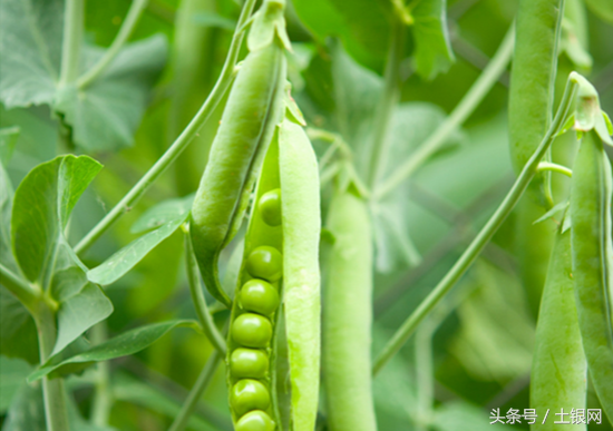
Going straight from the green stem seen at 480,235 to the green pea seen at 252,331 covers 0.06m.
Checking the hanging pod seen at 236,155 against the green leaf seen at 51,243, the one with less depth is the hanging pod.
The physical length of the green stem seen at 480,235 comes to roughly 0.09m.
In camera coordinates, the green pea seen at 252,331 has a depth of 0.19m.
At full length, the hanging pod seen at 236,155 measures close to 0.07m.
